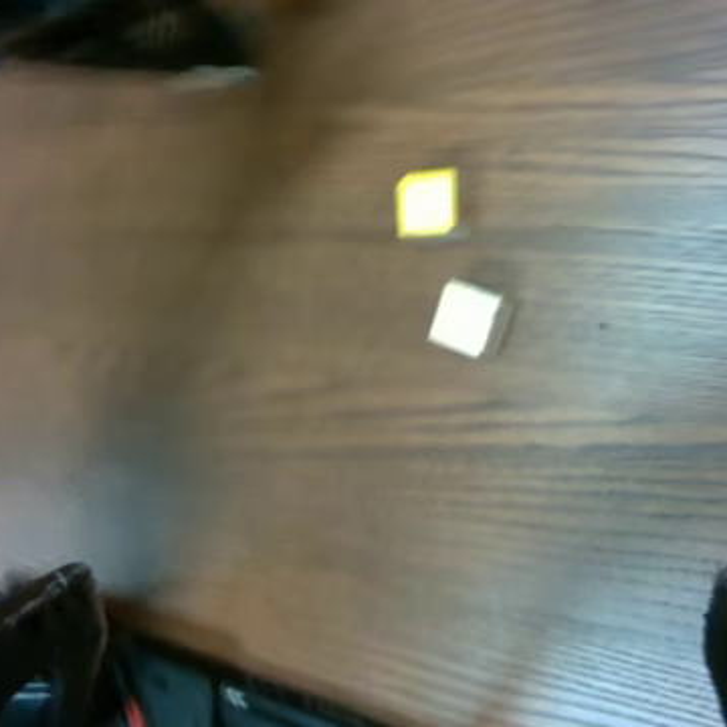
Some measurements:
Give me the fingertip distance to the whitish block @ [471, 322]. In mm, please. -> 241 mm, roughly.
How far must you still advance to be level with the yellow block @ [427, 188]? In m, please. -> That'd be 0.268 m.
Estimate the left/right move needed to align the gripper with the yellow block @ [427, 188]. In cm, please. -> Maybe 1.2 cm to the right.
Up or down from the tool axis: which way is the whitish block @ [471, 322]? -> Move down.
